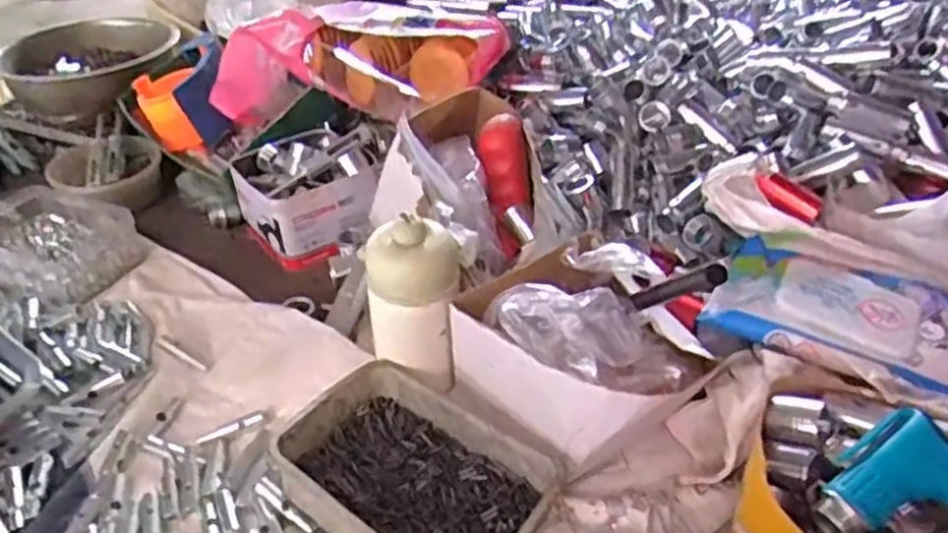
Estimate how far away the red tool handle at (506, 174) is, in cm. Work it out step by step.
Edge pixels: (497, 114), (524, 216)
Real span ≈ 9.1 cm
Span in the image = √((524 - 497)² + (216 - 114)²) = 106 px
Focal length ≈ 770 px
Depth = focal length × real span / span in the image = 770 × 9.1 / 106 = 66.1 cm
